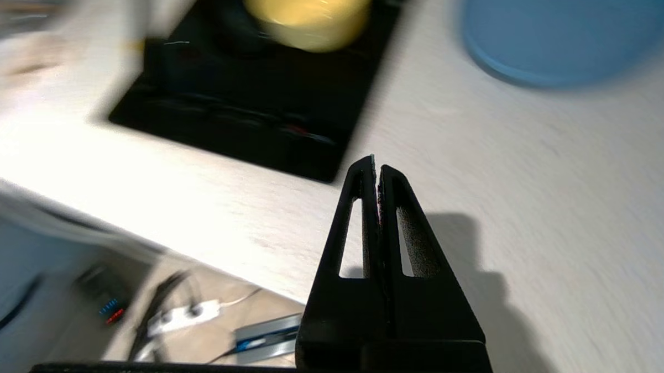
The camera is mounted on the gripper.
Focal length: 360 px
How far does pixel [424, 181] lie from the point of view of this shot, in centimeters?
around 29.7 centimeters
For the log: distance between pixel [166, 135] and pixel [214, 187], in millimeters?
around 90 millimeters
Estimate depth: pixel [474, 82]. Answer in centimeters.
around 33.0 centimeters
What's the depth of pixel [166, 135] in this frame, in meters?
around 0.369 meters
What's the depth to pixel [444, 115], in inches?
around 12.6 inches
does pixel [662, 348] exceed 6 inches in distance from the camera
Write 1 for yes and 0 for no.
1
